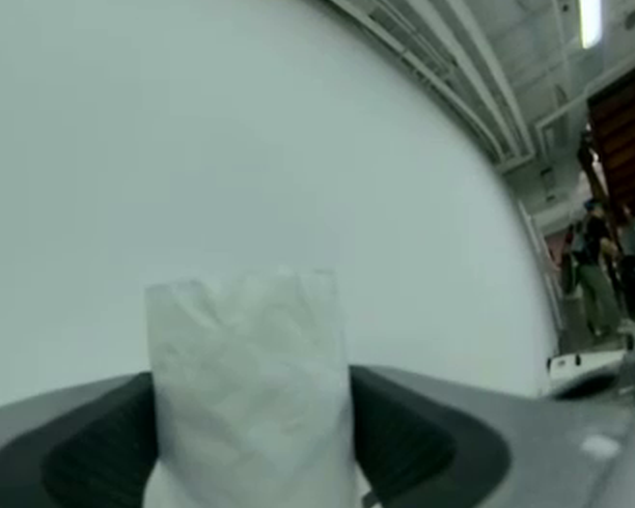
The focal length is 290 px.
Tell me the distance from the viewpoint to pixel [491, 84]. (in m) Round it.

2.13 m

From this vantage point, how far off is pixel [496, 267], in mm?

1552 mm

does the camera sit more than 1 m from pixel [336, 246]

no

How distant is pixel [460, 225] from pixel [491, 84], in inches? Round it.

69 in

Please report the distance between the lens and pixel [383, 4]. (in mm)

1358 mm

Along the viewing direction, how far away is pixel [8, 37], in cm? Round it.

18 cm

